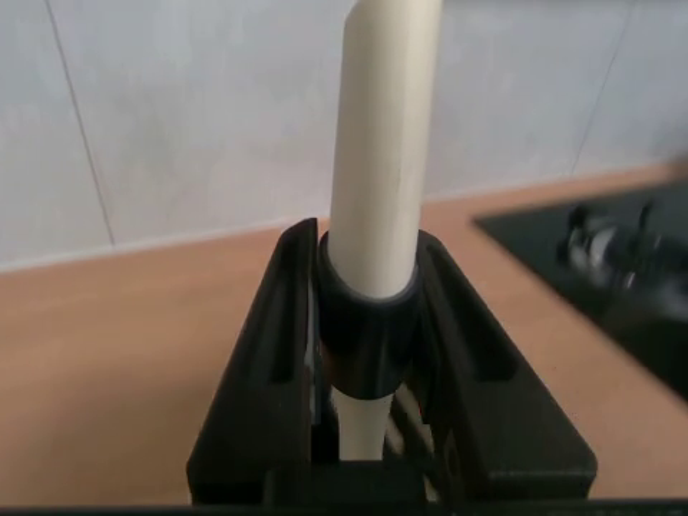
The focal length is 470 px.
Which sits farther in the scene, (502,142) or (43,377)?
(502,142)

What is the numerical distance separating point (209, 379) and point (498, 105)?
1.817 feet

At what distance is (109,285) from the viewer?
0.553 m

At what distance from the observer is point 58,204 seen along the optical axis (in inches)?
22.66

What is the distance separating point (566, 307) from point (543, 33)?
0.411 m

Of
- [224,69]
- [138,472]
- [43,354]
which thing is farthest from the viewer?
[224,69]

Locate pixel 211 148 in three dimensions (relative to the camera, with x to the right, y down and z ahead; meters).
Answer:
(-0.176, -0.146, 0.615)

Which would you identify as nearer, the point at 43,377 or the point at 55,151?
the point at 43,377

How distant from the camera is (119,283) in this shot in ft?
1.838

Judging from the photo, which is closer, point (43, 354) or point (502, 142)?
point (43, 354)

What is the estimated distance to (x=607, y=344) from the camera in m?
0.470

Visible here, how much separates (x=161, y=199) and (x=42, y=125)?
0.536 ft

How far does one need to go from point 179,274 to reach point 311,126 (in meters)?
0.272

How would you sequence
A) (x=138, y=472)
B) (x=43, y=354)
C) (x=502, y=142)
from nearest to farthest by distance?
1. (x=138, y=472)
2. (x=43, y=354)
3. (x=502, y=142)

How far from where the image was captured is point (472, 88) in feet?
2.211

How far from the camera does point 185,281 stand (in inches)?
22.62

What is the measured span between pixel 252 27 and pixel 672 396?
57.9 centimetres

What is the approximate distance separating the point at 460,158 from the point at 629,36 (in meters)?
0.321

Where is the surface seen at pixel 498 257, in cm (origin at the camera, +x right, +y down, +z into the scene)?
(18.3, -0.1, 56.3)

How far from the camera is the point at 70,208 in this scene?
58.5 cm

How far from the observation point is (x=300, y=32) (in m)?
0.577

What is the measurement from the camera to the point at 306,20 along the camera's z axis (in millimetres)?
572

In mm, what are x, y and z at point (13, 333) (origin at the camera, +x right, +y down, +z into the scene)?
(-349, 79, 476)
